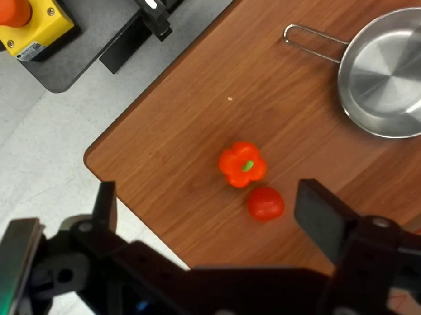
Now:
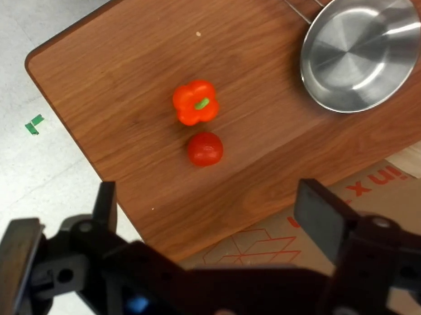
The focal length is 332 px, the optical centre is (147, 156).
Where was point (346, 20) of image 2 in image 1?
[380, 45]
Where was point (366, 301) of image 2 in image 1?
on the gripper
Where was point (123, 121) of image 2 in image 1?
[179, 192]
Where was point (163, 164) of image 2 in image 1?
[227, 224]
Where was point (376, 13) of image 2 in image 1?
[410, 32]
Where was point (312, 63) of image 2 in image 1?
[354, 95]
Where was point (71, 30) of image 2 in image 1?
[116, 125]
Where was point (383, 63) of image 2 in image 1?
out of view
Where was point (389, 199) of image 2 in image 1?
out of view
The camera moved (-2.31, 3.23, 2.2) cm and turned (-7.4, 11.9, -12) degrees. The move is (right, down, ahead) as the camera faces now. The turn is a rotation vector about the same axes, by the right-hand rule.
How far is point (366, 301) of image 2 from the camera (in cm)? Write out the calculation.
In image 1: it moves with the camera, so can't triangulate
Depth: about 7.3 cm
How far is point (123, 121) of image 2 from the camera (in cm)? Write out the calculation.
In image 1: (179, 192)
Lens distortion: small
Without the rotation = (179, 192) rotated by (7.4, -11.9, 12) degrees = (107, 148)
Disparity in y = 148 - 121 = 27 px
Pixels from centre = 148 - 156 = -8 px
Depth = (focal length * move down - pixels from centre * move ahead) / disparity = (332 * 3.23 - (-8) * 2.2) / 27 = (1072.36 - (-17.6)) / 27 = 1089.96 / 27 = 40.4 cm
